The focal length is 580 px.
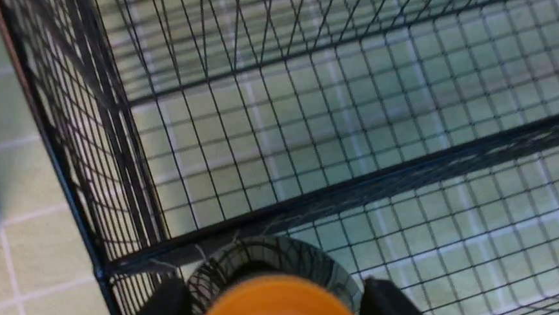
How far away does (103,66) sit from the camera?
0.939 feet

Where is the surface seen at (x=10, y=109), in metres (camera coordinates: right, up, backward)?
(-0.143, 0.025, -0.309)

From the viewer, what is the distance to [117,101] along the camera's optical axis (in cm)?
29.4

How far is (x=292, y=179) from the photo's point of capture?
31.5 cm

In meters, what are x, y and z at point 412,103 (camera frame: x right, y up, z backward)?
(0.075, 0.031, -0.332)

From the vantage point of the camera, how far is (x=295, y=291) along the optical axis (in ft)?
0.286

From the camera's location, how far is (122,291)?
15.3cm

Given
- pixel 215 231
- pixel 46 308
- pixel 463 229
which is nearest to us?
pixel 215 231

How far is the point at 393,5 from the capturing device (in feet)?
1.136

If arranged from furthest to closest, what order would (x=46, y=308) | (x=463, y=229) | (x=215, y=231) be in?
(x=463, y=229)
(x=46, y=308)
(x=215, y=231)

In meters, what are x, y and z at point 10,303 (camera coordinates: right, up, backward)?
(-0.135, -0.073, -0.288)

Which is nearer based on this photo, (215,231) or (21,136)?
(215,231)

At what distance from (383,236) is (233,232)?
179mm

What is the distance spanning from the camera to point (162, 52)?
323 mm

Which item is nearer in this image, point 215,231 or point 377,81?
point 215,231

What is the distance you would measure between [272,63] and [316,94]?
3.0cm

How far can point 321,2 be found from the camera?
1.120 feet

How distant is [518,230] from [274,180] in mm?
137

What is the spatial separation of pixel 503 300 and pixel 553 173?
0.079 m

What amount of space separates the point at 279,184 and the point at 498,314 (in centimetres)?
13.5

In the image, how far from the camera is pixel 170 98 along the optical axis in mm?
318

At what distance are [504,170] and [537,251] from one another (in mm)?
47

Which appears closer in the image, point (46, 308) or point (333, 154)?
point (46, 308)
